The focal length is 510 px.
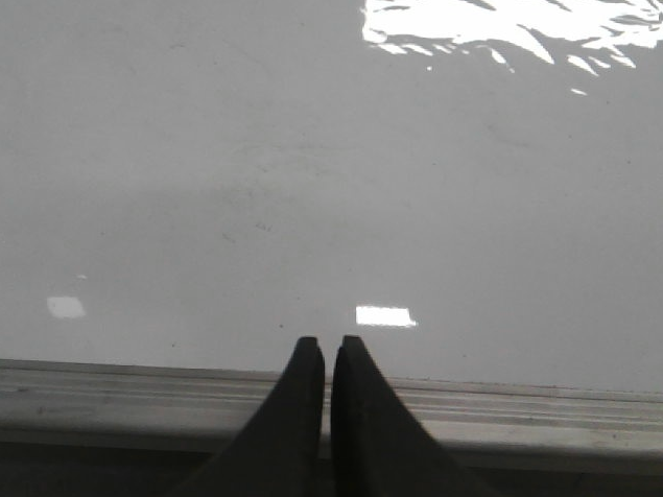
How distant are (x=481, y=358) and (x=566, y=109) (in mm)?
91

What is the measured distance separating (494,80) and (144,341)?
15.0 cm

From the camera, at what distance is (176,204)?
17.6cm

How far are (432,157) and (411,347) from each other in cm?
6.5

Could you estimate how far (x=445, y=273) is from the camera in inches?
6.90

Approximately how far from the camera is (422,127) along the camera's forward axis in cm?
17.6

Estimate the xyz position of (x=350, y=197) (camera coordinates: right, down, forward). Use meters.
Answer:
(0.006, -0.017, 0.176)

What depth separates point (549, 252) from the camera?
17.5 cm

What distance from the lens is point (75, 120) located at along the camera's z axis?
177 millimetres

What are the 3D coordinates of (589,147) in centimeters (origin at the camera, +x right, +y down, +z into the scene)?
(8.9, -3.5, 17.8)

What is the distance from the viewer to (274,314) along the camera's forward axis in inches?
6.92

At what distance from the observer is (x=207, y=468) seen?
0.068 metres

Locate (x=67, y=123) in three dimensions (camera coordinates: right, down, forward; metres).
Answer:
(-0.091, -0.043, 0.177)

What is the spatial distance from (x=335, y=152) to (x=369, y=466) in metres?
0.123

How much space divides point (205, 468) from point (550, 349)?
0.456 ft

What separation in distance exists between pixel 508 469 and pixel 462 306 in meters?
0.058

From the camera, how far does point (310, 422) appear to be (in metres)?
0.080

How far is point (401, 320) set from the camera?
0.176 meters
